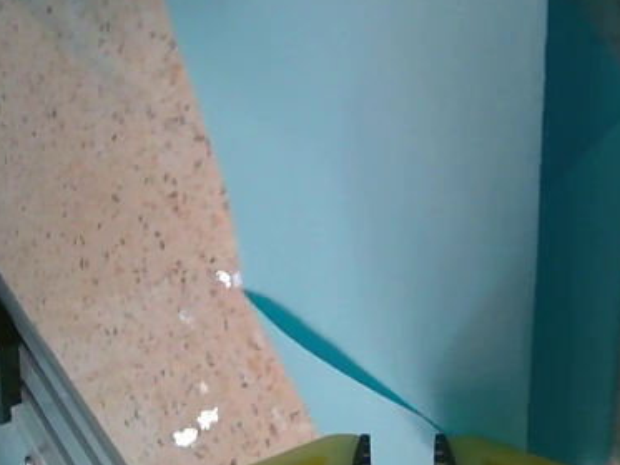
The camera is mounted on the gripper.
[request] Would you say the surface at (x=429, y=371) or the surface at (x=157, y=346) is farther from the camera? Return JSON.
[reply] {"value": "surface at (x=157, y=346)"}
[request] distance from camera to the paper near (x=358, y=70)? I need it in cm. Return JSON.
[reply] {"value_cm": 9.3}
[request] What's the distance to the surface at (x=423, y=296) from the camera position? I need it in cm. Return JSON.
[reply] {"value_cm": 9.4}
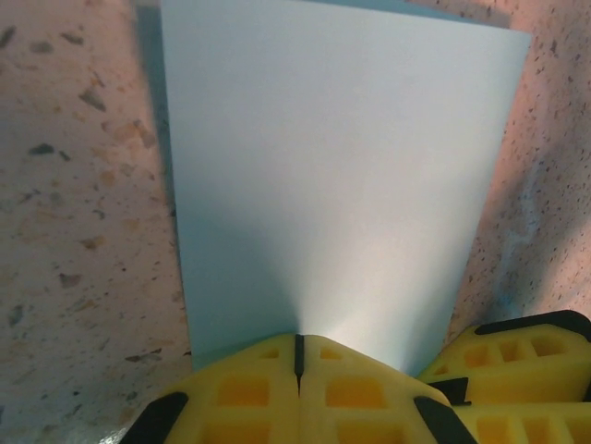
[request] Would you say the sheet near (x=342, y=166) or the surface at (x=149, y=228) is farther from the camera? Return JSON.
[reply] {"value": "sheet near (x=342, y=166)"}
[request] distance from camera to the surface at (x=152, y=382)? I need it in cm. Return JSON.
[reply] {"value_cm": 7.5}
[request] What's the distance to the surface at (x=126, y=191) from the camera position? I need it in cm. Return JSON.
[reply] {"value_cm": 6.1}
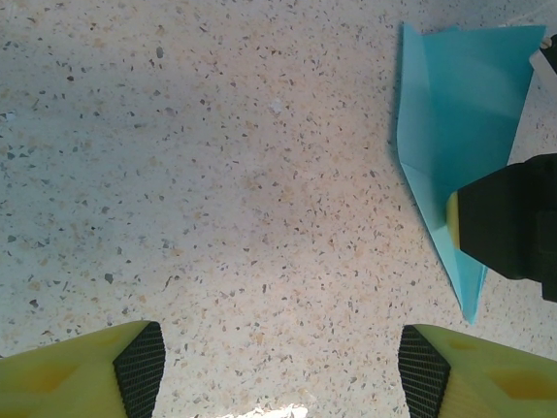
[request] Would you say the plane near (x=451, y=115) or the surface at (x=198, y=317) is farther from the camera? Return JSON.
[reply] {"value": "plane near (x=451, y=115)"}
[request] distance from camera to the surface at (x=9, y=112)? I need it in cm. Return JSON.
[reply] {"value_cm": 14.6}
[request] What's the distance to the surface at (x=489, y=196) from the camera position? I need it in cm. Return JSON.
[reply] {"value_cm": 20.2}
